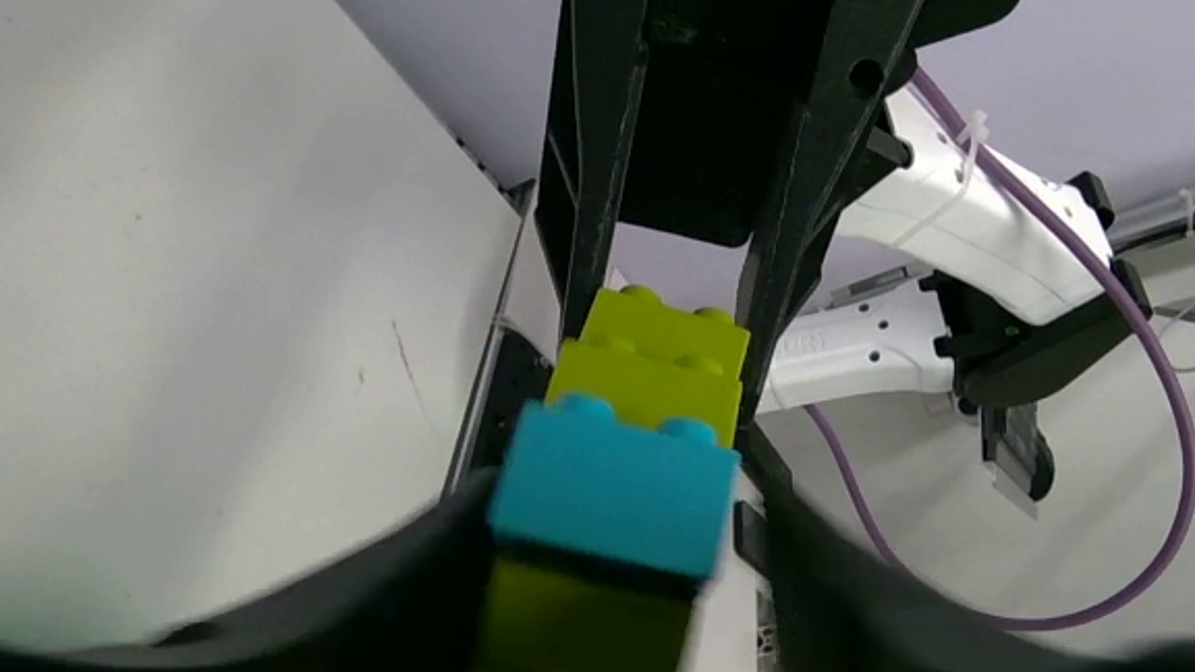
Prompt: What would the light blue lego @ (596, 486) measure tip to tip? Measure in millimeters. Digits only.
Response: 32

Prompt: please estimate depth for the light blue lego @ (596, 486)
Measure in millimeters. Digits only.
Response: 113

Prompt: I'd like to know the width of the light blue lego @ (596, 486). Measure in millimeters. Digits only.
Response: 19

